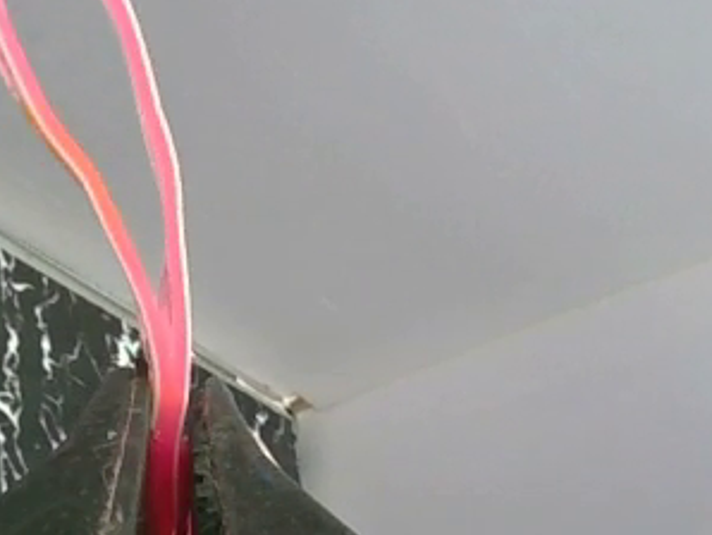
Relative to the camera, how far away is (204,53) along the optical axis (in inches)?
23.82

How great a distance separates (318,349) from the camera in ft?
3.02

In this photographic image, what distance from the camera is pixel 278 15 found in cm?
59.6

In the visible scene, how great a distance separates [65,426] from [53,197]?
170 millimetres

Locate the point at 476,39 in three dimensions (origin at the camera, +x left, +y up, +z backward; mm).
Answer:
(-77, 151, -647)

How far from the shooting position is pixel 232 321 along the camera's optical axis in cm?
85.3

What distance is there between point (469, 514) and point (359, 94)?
1.372ft

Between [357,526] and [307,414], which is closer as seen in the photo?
[357,526]

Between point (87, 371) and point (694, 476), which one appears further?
point (694, 476)

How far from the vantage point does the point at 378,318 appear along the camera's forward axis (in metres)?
0.90

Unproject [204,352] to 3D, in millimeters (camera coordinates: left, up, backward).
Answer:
(144, -81, -878)

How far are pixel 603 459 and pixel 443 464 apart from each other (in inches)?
5.75

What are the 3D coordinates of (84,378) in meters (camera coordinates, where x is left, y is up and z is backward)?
(0.201, -0.083, -0.676)

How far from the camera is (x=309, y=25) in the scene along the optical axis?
23.91 inches

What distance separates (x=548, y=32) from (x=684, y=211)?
259mm

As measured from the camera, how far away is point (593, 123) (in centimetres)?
73.4

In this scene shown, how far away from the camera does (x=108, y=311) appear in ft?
2.43

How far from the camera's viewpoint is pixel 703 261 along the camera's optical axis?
895 mm

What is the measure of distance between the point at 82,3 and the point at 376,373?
53.8cm

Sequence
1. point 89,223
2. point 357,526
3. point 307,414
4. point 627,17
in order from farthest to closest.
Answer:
point 307,414 > point 357,526 > point 89,223 > point 627,17

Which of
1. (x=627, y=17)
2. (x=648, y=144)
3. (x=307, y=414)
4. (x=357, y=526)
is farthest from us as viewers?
(x=307, y=414)

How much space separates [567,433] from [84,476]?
2.672 feet

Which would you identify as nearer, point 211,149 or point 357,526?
point 211,149
